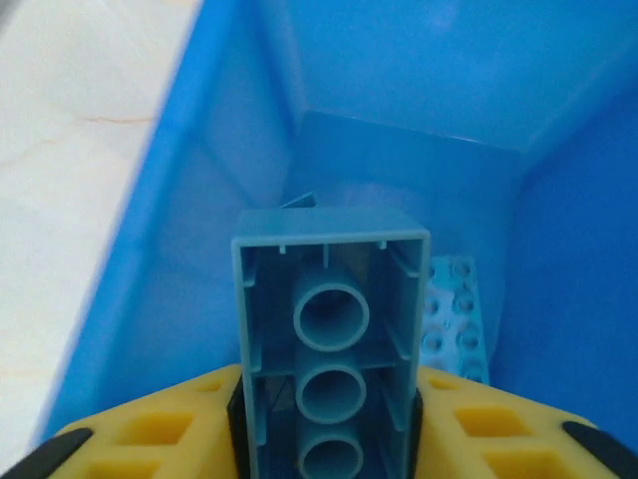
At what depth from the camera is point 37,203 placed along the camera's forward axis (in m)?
0.23

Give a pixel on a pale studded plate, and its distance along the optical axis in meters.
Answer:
(454, 320), 0.177 meters

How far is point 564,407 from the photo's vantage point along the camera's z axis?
0.12 meters

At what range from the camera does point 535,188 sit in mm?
186

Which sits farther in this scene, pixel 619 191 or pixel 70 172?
pixel 70 172

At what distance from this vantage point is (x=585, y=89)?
15.2cm

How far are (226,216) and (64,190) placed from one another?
14.3 centimetres

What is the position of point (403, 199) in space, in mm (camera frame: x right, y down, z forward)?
(45, -22, 212)

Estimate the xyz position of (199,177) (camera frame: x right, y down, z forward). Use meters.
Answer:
(-0.038, -0.020, 0.125)

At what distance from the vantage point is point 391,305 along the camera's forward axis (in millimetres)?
80

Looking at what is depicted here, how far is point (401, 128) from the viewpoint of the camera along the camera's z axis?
0.22 meters

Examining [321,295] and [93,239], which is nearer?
[321,295]

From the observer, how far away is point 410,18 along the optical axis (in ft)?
0.49

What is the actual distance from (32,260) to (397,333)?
23.2 cm

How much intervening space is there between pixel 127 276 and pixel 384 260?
2.65 inches

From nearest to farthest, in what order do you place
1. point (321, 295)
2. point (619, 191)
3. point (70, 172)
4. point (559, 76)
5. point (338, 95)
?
point (321, 295)
point (619, 191)
point (559, 76)
point (338, 95)
point (70, 172)

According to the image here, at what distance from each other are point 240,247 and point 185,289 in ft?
0.25

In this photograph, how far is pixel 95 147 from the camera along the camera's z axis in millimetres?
238

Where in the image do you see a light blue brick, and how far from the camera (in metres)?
[329,329], 0.076 metres
